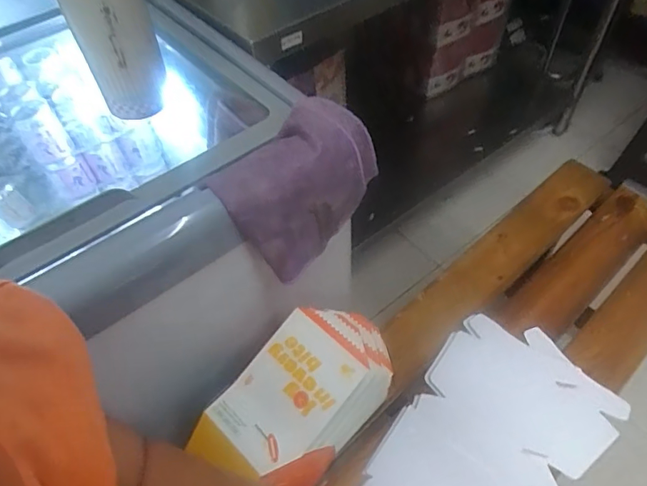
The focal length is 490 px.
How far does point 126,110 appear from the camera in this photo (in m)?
0.50

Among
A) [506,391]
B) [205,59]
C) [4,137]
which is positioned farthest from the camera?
[4,137]

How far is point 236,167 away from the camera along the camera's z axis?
46.2cm

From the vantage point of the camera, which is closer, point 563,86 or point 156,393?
point 156,393

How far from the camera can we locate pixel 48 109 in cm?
72.7

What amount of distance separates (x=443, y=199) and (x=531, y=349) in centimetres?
73.9

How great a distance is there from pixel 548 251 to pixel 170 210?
645 millimetres

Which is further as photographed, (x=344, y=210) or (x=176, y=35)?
(x=176, y=35)

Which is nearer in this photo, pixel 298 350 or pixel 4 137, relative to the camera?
pixel 298 350

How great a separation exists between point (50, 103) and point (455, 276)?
2.244 ft

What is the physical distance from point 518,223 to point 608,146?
99.1cm

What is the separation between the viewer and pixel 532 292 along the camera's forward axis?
76.9 centimetres

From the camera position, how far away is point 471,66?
1586mm

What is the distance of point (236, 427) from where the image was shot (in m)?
0.49

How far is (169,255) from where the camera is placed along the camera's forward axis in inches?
17.57

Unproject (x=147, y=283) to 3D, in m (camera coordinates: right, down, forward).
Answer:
(-0.159, 0.037, 0.440)

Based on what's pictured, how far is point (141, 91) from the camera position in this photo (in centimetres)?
49.0

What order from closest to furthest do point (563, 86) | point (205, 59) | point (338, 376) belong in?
point (338, 376) → point (205, 59) → point (563, 86)

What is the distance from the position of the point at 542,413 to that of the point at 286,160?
19.12 inches

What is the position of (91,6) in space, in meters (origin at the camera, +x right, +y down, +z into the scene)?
(-0.199, -0.202, 0.416)

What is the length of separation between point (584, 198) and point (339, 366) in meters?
0.64

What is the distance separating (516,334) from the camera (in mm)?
723

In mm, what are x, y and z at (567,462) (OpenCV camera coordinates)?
(307, 275, 612)
